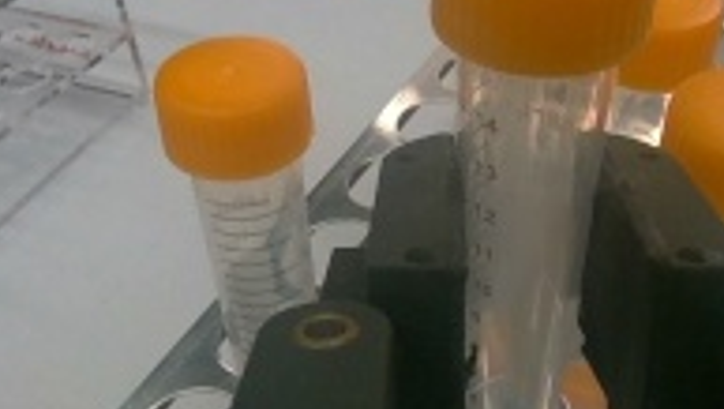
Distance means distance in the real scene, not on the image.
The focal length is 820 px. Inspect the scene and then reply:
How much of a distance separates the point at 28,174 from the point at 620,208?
26.9 cm

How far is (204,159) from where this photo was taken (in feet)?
0.376

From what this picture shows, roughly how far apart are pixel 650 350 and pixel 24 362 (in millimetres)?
216

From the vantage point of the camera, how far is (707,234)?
2.92 inches

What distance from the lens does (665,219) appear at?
0.077 metres

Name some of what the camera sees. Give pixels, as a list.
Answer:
- clear orange-capped tube [534, 103]

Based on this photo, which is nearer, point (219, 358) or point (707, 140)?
point (707, 140)

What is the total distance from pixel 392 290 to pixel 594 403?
65mm

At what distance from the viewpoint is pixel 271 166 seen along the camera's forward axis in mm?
116

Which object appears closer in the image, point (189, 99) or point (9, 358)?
point (189, 99)

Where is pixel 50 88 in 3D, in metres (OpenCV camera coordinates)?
(-0.107, -0.041, 0.301)

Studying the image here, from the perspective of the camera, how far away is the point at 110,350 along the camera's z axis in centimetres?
24.8

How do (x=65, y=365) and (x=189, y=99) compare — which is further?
(x=65, y=365)

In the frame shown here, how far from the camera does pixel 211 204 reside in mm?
122

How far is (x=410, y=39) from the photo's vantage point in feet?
1.196

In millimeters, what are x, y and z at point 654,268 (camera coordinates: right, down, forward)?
(26, 6, 71)

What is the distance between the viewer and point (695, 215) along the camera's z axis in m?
0.078
